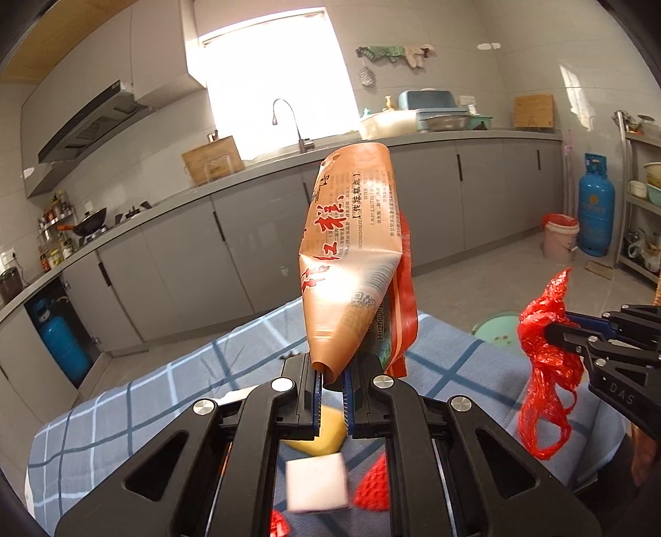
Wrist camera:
The width across the long tan snack wrapper located at column 350, row 254 works out to 2 in.
Looking at the white foam block located at column 317, row 485 and the yellow sponge located at column 331, row 437, the camera sits closer to the white foam block.
